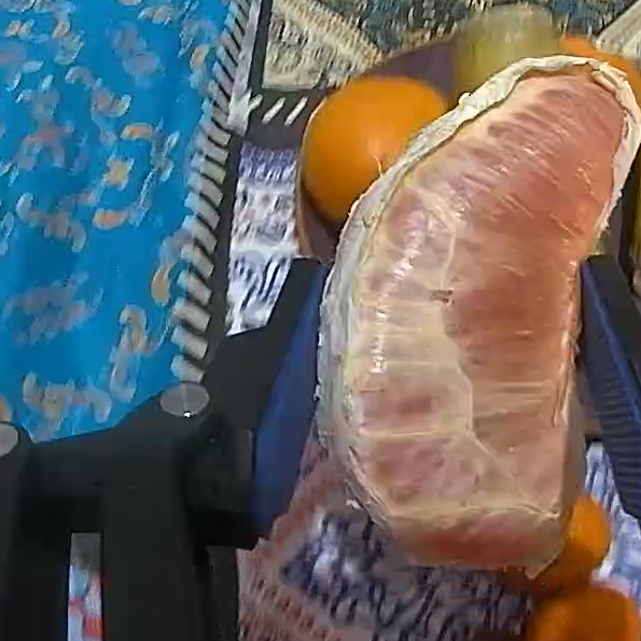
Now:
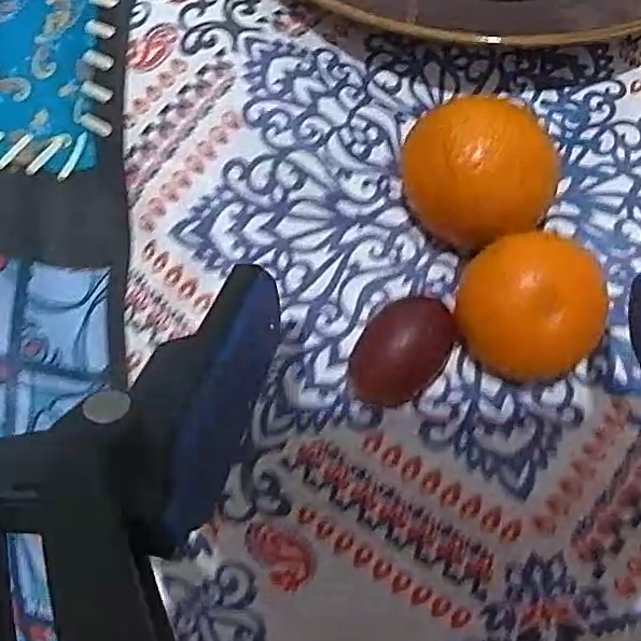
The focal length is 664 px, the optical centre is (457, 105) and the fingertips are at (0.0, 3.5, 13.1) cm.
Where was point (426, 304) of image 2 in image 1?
[501, 638]
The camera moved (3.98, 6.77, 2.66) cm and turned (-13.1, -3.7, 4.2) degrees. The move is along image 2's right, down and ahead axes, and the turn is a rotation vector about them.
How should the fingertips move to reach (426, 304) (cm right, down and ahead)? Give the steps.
Same point in image 1: (501, 638)
Lens distortion: too large to triangulate
Depth ~ 14.3 cm
Right of the camera = (x - centre x) * depth / focal length = (426 - 457) * 14.3 / 664 = -0.7 cm
Down from the camera = (y - centre y) * depth / focal length = (304 - 105) * 14.3 / 664 = 4.3 cm
Offset = (right, down, depth) - fingertips = (-0.7, 4.3, 14.3) - (0.0, 3.5, 13.1) = (-0.7, 0.8, 1.2) cm
Would the fingertips close on that exact spot? maybe
